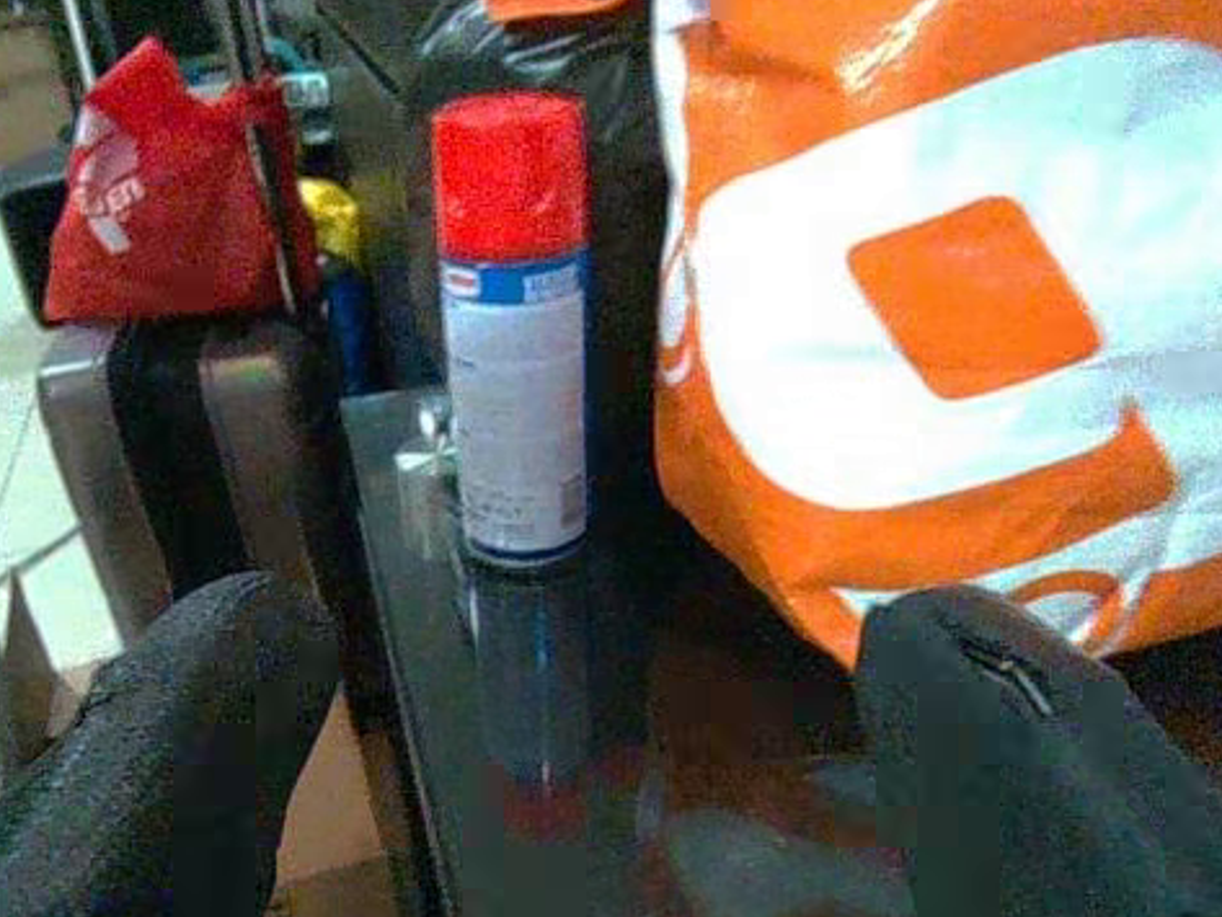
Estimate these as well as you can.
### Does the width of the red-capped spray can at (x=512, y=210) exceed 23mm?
yes

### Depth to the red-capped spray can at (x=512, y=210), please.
36.2cm

